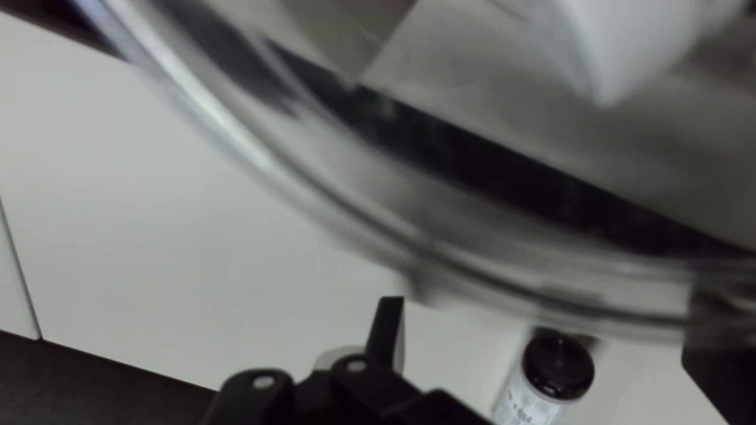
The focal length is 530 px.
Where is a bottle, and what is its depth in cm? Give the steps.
Position in the image: (549, 382)
Edges: (513, 370), (572, 404)
Apparent span = sqrt((572 - 513)**2 + (404 - 370)**2) = 68 px
Physical span ~ 2.2 cm
Distance = focal length * physical span / apparent span = 530 * 2.2 / 68 = 17.1 cm
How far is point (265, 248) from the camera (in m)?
0.169
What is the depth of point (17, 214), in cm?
17.1
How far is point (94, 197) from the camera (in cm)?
16.2
